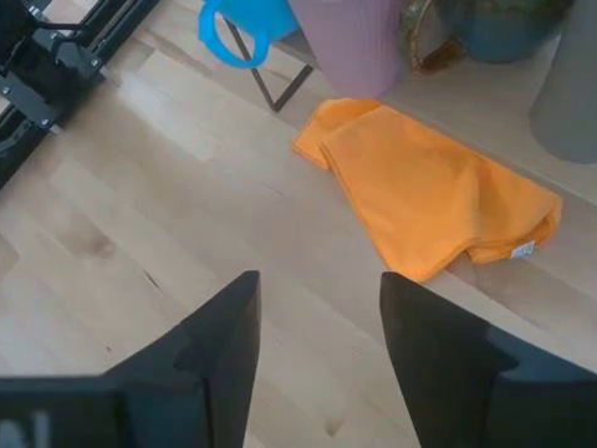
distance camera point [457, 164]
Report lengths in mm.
Roughly 409 millimeters from the viewpoint.
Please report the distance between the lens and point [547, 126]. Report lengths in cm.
About 24.6 centimeters.
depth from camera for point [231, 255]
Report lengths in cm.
44.8 centimeters or so.
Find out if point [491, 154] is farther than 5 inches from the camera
yes
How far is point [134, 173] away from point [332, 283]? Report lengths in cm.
I get 29.0 centimeters.
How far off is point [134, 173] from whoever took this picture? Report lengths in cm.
Point [134, 173] sits about 51.3 centimeters away.
